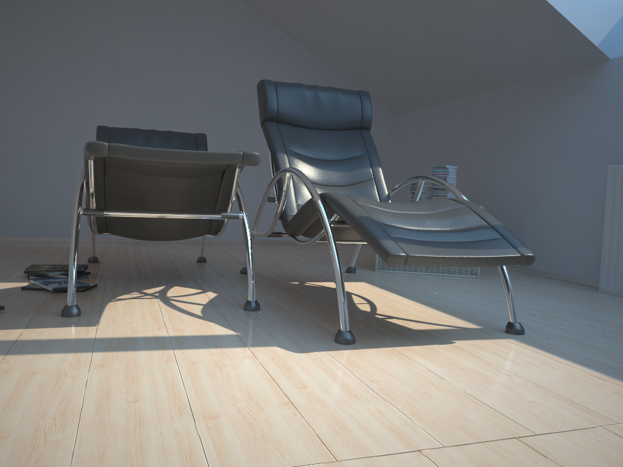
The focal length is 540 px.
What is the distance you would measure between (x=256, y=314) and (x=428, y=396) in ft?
3.53

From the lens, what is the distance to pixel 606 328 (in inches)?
93.6

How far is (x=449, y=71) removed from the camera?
4708 mm

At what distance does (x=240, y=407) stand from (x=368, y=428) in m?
0.32

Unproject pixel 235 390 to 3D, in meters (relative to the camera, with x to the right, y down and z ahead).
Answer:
(-0.21, 0.42, 1.45)

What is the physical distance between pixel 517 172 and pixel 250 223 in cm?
274

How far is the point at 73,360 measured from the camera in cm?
164

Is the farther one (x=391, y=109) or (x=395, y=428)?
(x=391, y=109)

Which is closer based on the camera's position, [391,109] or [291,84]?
[291,84]

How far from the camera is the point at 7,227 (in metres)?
5.02

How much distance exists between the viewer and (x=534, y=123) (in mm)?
4164

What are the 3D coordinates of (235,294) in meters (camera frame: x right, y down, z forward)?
(-0.40, 0.32, 2.83)

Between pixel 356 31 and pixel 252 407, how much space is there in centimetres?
425

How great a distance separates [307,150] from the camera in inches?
128

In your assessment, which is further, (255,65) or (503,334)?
(255,65)

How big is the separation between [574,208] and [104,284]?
313cm

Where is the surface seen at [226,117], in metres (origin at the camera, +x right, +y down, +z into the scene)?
(-0.89, -1.20, 5.60)

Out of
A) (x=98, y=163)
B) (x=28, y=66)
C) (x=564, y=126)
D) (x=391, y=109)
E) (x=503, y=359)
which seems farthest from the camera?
(x=391, y=109)

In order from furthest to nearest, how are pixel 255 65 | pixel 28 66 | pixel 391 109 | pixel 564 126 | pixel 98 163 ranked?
pixel 391 109 → pixel 255 65 → pixel 28 66 → pixel 564 126 → pixel 98 163

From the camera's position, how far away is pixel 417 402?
1413mm

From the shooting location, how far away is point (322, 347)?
1899 mm

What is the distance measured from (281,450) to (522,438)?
55 cm

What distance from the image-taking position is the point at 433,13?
4040 mm
